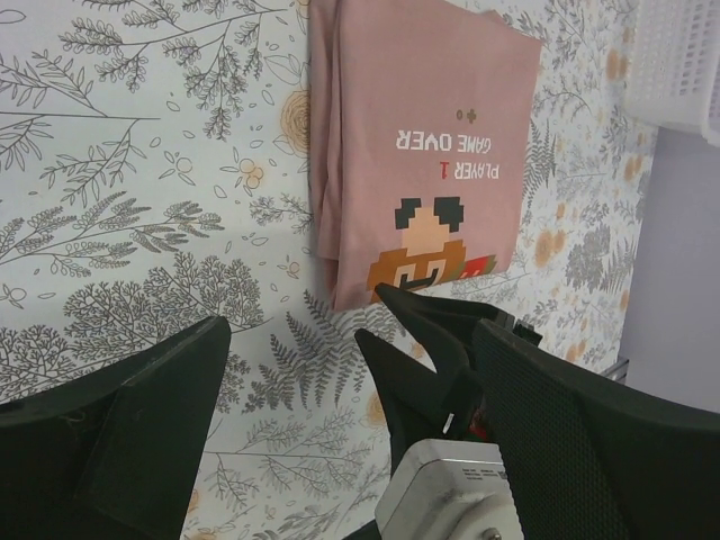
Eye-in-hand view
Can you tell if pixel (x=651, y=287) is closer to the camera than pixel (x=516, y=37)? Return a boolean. False
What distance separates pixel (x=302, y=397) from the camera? Around 31.6 centimeters.
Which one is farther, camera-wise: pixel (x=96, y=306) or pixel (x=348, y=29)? Pixel (x=348, y=29) is further away.
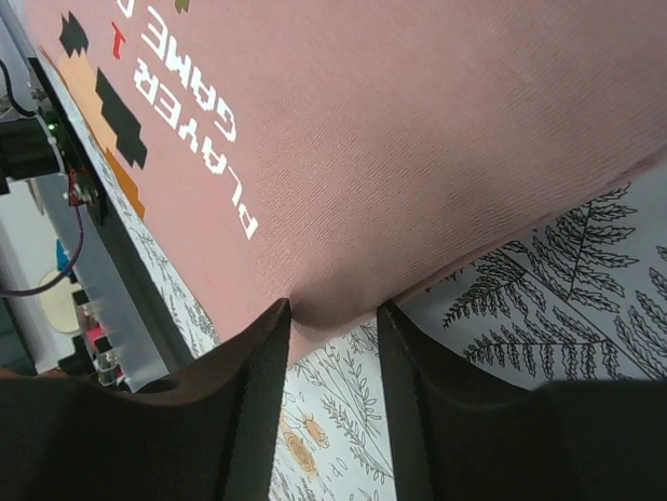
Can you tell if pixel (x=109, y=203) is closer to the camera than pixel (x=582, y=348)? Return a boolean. False
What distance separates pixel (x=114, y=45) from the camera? Around 17.0 centimeters.
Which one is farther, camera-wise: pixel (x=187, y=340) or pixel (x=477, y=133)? Pixel (x=187, y=340) is further away.
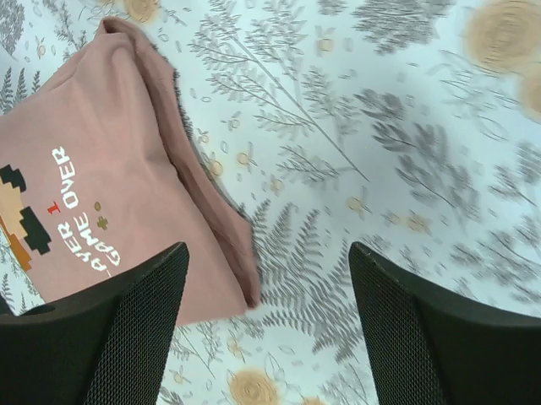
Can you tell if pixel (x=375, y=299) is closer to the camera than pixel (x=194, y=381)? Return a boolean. True
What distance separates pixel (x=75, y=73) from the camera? Around 25.2 centimeters.
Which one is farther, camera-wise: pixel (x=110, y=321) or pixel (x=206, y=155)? Pixel (x=206, y=155) is further away.
